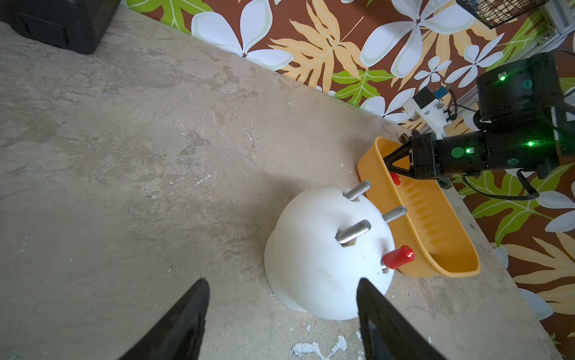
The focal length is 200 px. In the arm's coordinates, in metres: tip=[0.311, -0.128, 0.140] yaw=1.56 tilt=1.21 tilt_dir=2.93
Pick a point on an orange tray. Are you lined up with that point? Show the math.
Orange tray: at (430, 229)
Spot straight below the gripper: (220, 321)
Offset right in the image ~ 0.380 m
Offset up in the image ~ 0.158 m
Image right, in the arm's axes = (cos(yaw), sin(yaw)) = (cos(1.56), sin(1.56)) = (0.011, 1.000)
Image up, in the arm's axes = (-sin(yaw), cos(yaw)) = (-1.000, 0.011)
Move = offset right * image right + offset up * image up = 0.380 * (0.011, 1.000) + 0.158 * (-1.000, 0.011) = (-0.154, 0.382) m
New position = tip + move = (0.311, -0.128) + (-0.154, 0.382) = (0.157, 0.254) m
Length of the move = sqrt((-0.154)**2 + 0.382**2) = 0.412 m
Lined up (within 0.02 m)? 0.412 >= 0.02, so no
